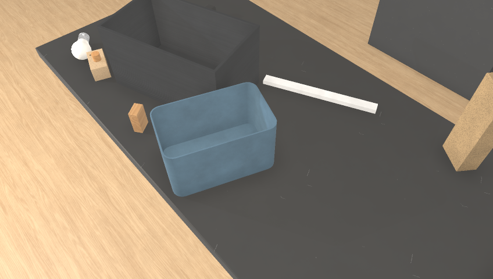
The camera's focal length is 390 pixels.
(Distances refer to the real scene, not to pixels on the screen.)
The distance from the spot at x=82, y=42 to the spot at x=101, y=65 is 94 mm.
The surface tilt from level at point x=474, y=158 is 90 degrees.
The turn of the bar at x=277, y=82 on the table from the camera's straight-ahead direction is 67 degrees.
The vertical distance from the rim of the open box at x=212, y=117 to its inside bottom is 112 mm.
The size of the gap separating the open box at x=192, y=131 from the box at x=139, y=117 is 65 mm.
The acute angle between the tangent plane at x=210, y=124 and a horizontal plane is 90 degrees.
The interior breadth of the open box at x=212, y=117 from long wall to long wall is 118 mm.
